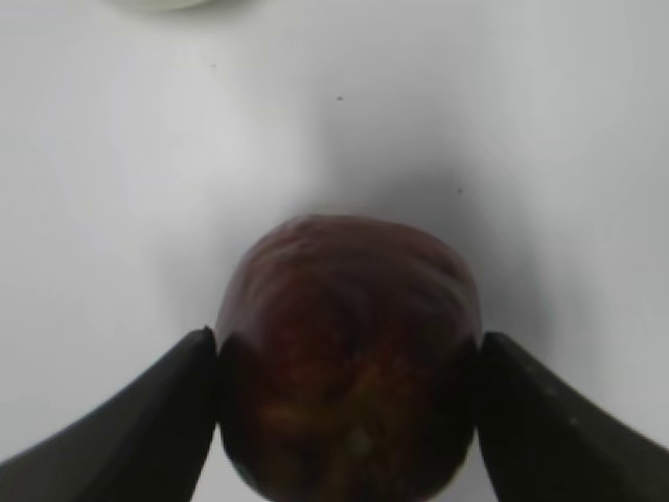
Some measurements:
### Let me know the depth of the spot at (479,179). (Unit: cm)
17.5 cm

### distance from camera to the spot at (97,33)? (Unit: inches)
6.4 in

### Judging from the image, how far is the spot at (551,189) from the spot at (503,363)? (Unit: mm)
93 mm

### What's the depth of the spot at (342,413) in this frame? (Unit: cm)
9.5 cm

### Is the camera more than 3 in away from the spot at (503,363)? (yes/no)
Yes

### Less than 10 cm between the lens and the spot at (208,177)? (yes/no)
No

